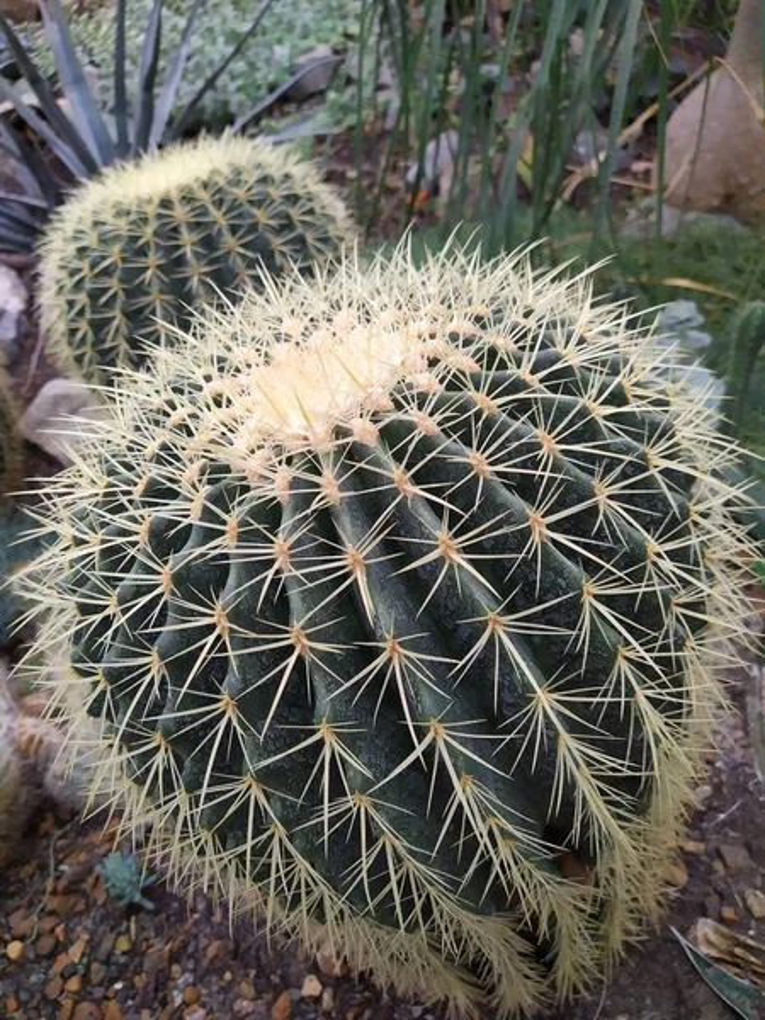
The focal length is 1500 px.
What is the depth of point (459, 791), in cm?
83.7
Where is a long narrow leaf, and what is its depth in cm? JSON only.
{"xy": [281, 92], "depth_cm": 184.3}
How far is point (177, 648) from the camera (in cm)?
86.2
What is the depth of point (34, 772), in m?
1.159
